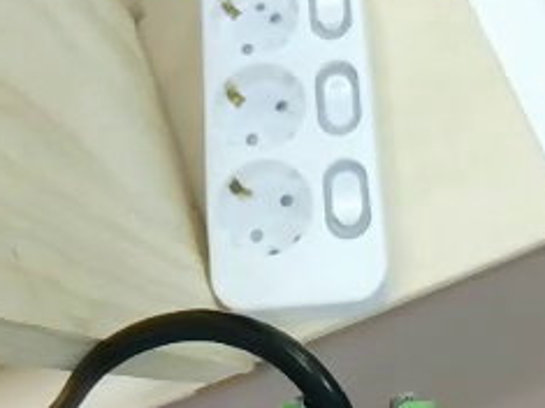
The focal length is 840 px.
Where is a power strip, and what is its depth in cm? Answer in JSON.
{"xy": [298, 223], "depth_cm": 32.6}
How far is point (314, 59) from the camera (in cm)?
34.0
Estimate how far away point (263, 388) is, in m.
0.40
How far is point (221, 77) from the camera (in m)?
0.35
